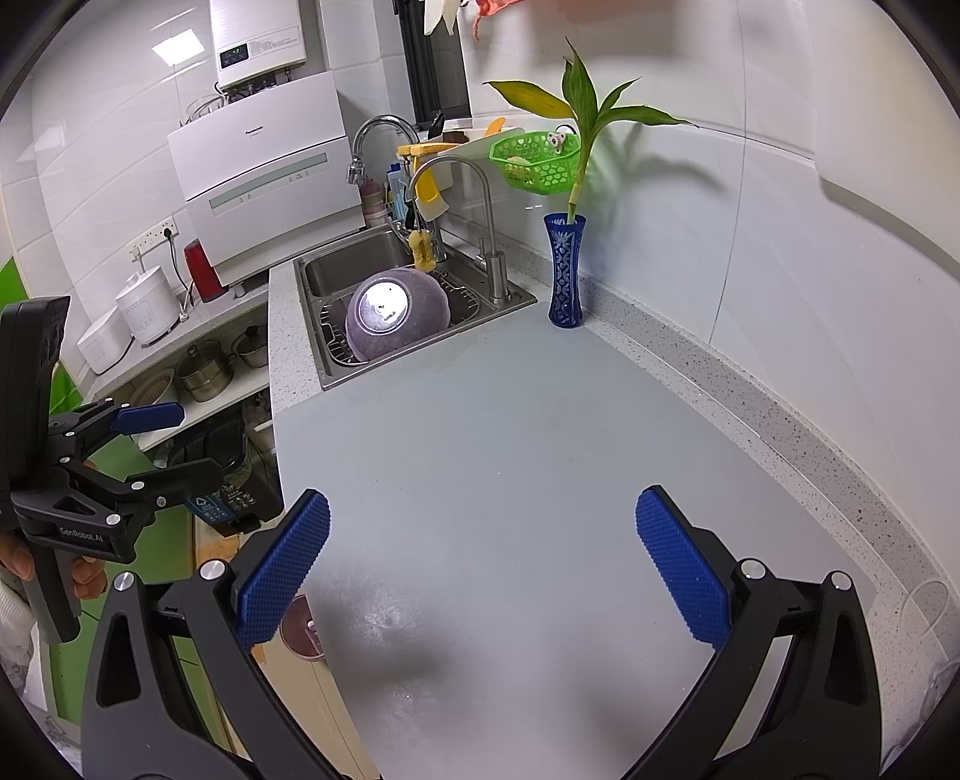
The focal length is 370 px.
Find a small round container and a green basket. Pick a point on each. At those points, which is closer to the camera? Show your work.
Small round container: pixel (398, 307), depth ~ 61.2 cm
Green basket: pixel (548, 171), depth ~ 42.7 cm
Compare the depths: 42.7 < 61.2
Answer: green basket
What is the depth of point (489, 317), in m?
0.620
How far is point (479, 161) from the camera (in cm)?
49.7
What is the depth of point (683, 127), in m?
0.291
